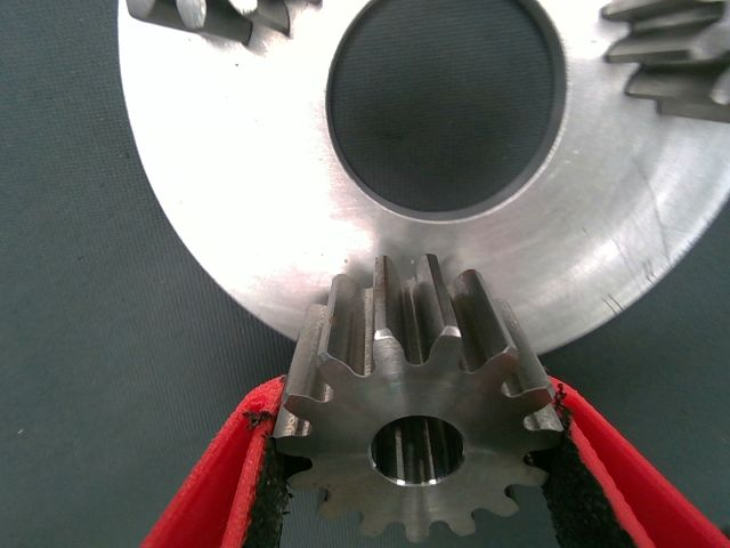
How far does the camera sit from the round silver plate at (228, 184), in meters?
0.098
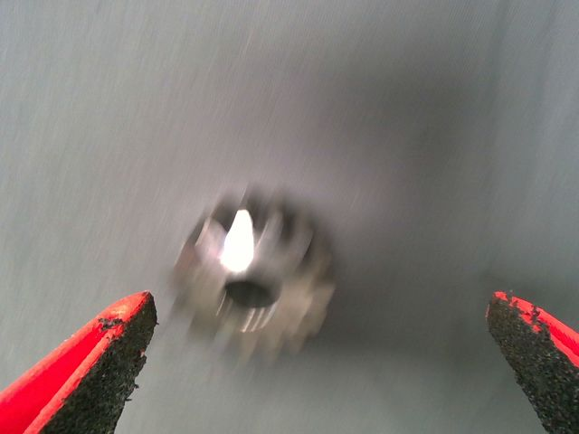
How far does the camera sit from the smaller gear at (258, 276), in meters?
0.093
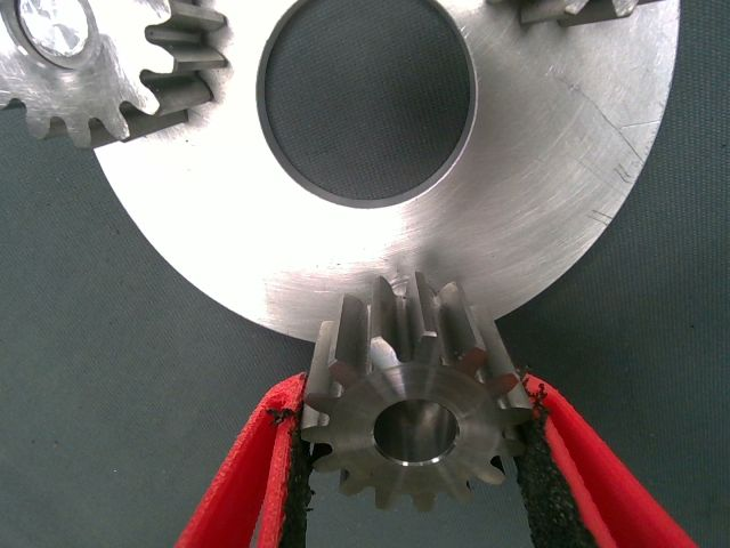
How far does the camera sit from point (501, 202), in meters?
0.108
